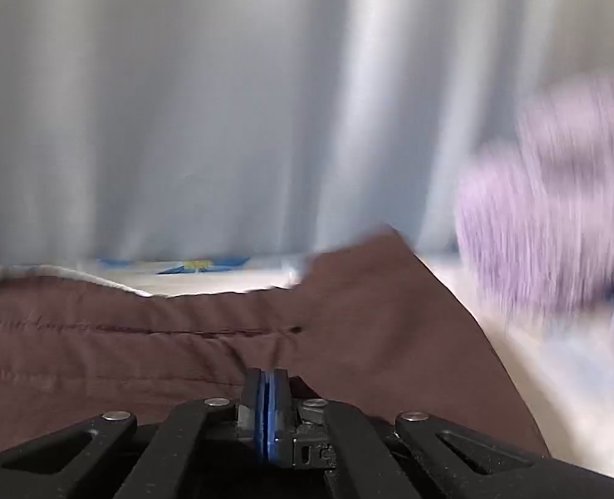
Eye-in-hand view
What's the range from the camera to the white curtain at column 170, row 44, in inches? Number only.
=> 13
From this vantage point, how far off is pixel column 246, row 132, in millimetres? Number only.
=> 384
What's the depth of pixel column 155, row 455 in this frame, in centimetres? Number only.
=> 7
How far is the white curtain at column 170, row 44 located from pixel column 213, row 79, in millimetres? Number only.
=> 47
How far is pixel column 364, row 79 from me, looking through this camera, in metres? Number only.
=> 0.37
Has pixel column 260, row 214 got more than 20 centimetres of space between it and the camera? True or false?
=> true
